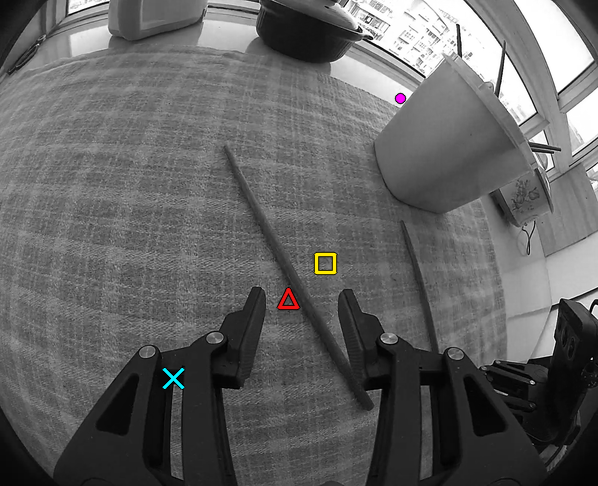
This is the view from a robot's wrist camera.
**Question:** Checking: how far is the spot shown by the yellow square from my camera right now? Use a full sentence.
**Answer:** The range from the camera to the spot shown by the yellow square is 15.9 centimetres.

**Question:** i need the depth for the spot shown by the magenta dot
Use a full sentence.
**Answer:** The spot shown by the magenta dot is at a depth of 34.8 centimetres.

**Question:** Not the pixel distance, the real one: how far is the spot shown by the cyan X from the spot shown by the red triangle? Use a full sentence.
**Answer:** The distance of the spot shown by the cyan X from the spot shown by the red triangle is about 8.8 centimetres.

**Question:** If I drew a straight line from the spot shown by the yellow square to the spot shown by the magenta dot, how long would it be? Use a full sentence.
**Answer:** The segment joining the spot shown by the yellow square and the spot shown by the magenta dot has a length of 37.8 centimetres.

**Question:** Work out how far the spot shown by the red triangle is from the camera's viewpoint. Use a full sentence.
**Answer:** Measured from the camera, the spot shown by the red triangle is 14.0 centimetres away.

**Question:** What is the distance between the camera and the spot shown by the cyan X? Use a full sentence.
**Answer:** In camera coordinates, the spot shown by the cyan X has a depth of 6.1 centimetres.

